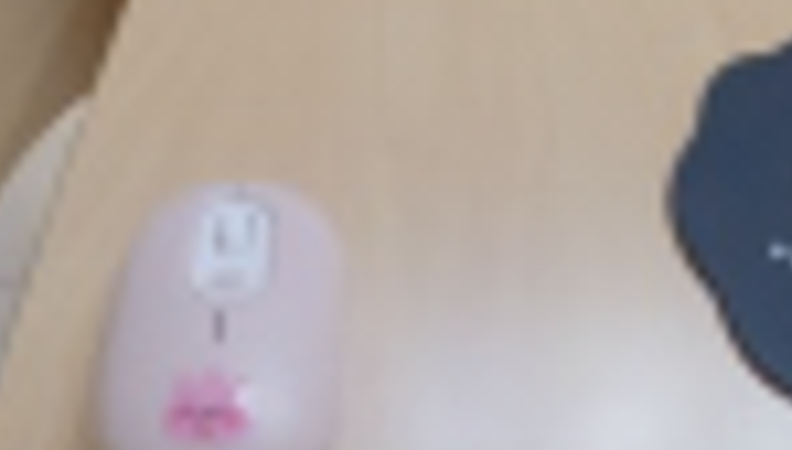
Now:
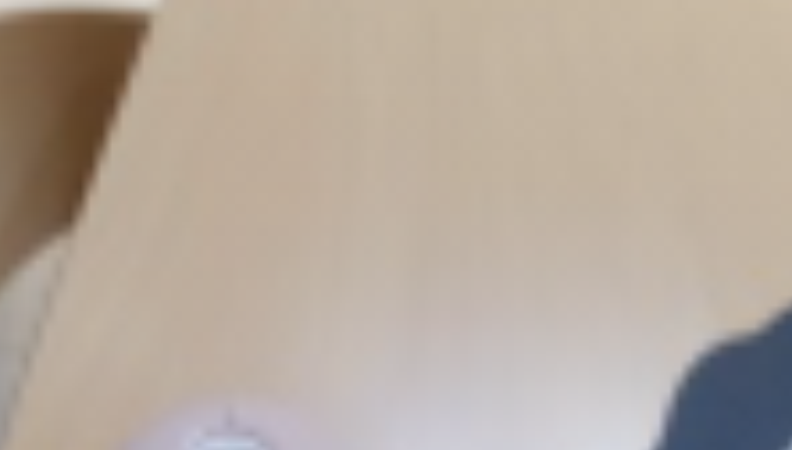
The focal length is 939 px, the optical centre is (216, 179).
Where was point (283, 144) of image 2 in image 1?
out of view
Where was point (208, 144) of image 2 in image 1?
out of view
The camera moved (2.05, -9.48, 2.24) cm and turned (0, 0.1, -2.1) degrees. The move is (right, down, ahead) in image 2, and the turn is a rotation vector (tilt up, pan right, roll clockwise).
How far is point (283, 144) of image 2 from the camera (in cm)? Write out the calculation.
In image 1: out of view, so can't triangulate
Depth by eye ≈ 36.9 cm
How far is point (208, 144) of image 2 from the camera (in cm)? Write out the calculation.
In image 1: out of view, so can't triangulate
Depth by eye ≈ 37.1 cm
